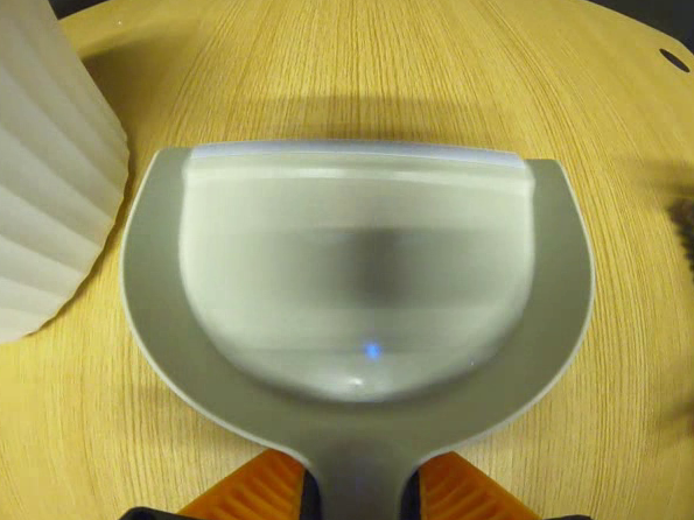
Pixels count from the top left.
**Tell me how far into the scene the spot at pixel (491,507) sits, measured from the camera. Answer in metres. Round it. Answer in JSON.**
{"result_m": 0.08}

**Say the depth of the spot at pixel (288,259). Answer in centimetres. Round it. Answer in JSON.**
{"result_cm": 17}

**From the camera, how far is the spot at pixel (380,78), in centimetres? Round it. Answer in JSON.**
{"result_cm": 23}

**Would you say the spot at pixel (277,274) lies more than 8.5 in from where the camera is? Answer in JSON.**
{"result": false}

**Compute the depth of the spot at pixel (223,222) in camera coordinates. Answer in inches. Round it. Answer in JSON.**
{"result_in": 7}

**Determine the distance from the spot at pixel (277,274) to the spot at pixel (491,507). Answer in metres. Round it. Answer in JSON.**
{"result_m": 0.14}

